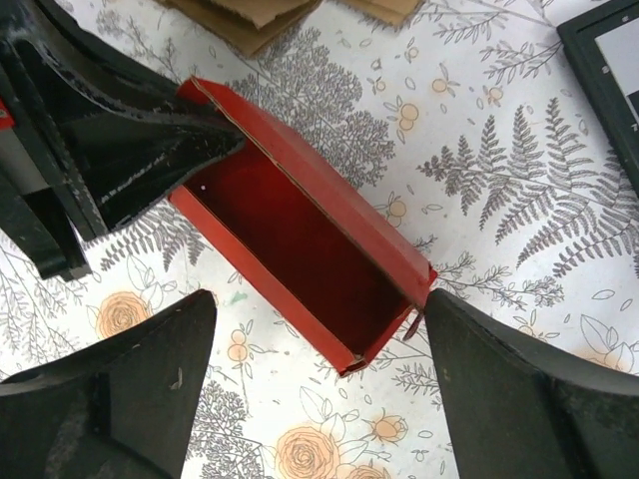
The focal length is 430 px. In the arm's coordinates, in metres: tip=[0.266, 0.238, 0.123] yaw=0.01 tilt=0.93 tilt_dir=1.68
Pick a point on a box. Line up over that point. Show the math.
Box: at (319, 251)
Spot straight below the gripper: (343, 285)
Gap right in the image ~ -0.014 m
Gap up in the image ~ 0.018 m
Image right, in the arm's axes = (cos(yaw), sin(yaw)) = (cos(0.01), sin(0.01)) = (1.000, 0.010)
Image up, in the arm's axes = (-sin(yaw), cos(yaw)) = (-0.010, 1.000)
Move = gap right * image right + gap up * image up = -0.014 * (1.000, 0.010) + 0.018 * (-0.010, 1.000) = (-0.014, 0.018) m
New position = tip + move = (0.266, 0.238) + (-0.014, 0.018) = (0.252, 0.256) m
Length of the move = sqrt((-0.014)**2 + 0.018**2) = 0.023 m
Lined up before moving (within 0.02 m)? 0.023 >= 0.02, so no
